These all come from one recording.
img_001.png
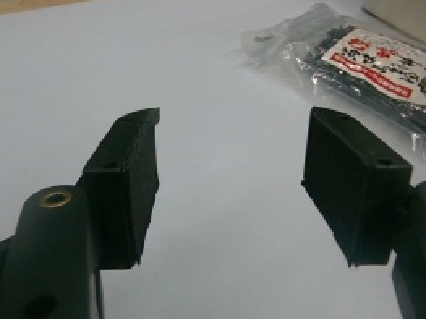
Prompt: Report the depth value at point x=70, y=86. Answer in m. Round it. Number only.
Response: 0.29

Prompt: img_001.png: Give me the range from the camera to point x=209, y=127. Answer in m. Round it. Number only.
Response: 0.28

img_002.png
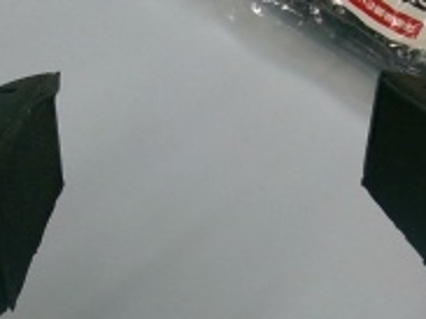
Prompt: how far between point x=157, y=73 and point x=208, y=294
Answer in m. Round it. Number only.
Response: 0.11

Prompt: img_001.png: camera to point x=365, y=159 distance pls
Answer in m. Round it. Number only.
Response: 0.08

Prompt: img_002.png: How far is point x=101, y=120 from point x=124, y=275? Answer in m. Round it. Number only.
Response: 0.07

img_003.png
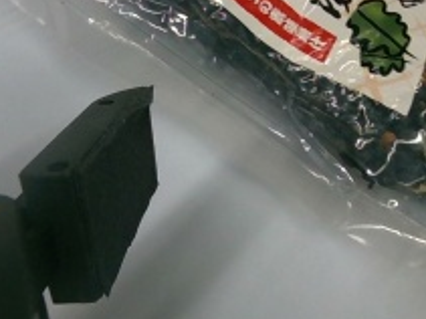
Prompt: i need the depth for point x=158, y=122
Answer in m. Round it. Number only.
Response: 0.15

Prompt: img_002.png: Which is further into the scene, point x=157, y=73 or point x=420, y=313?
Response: point x=157, y=73

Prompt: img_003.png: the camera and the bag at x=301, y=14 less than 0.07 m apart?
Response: no

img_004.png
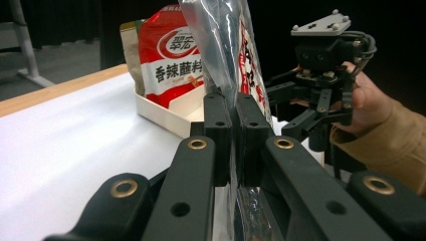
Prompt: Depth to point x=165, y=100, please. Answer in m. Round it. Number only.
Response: 0.40

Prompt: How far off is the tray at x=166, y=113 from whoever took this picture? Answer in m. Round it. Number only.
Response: 0.38

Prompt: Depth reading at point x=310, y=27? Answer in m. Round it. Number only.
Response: 0.25

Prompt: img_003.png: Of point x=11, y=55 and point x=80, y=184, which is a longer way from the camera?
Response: point x=11, y=55

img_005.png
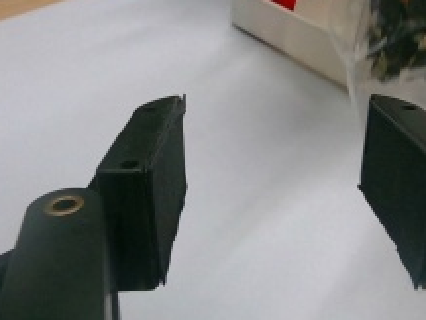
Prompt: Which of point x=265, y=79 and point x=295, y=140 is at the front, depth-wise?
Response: point x=295, y=140

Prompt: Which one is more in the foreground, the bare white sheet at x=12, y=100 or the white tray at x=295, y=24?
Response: bare white sheet

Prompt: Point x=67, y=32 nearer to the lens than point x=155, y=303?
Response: no

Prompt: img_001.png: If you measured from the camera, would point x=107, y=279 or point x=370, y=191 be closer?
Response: point x=370, y=191

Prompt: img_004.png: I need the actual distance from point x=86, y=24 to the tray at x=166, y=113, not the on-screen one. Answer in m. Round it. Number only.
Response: 2.48

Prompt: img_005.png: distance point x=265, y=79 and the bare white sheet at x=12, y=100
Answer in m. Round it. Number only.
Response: 0.22

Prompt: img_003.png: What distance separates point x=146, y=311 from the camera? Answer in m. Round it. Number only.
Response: 0.13

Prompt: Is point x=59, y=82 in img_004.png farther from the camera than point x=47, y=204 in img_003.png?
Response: yes

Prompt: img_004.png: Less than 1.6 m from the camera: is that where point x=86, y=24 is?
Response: no

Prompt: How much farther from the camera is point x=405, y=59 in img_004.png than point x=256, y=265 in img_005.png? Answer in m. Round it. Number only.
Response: 0.40

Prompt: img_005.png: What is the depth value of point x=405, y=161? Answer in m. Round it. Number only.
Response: 0.09

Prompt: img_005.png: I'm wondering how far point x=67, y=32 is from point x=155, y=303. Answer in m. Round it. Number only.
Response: 0.29

